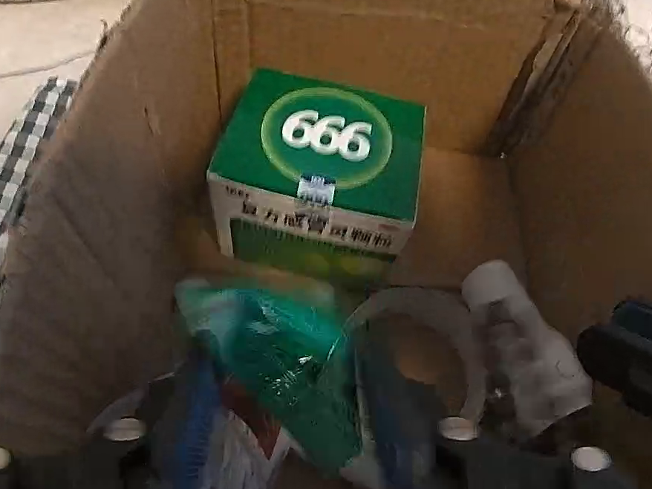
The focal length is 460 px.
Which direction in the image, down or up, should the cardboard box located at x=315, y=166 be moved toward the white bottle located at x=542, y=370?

down

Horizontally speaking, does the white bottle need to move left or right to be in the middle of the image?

left

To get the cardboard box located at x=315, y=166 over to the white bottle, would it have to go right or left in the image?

right

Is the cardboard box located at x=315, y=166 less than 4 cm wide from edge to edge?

nope

